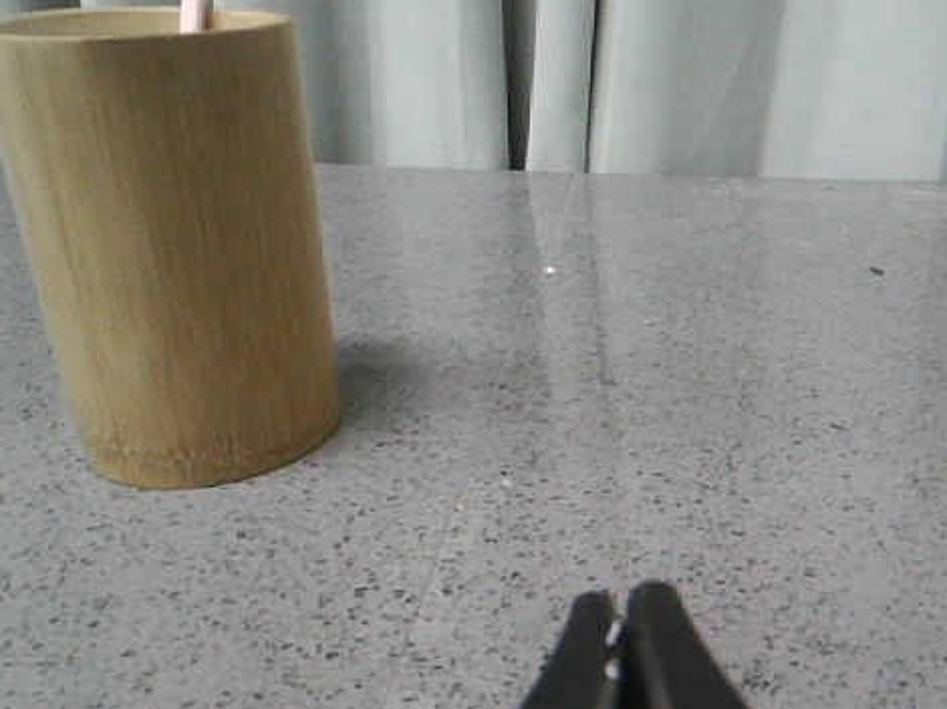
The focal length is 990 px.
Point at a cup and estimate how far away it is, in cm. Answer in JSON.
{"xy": [160, 182], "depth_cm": 26.0}
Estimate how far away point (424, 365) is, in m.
0.384
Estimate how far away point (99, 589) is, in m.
0.256
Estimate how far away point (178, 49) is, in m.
0.250
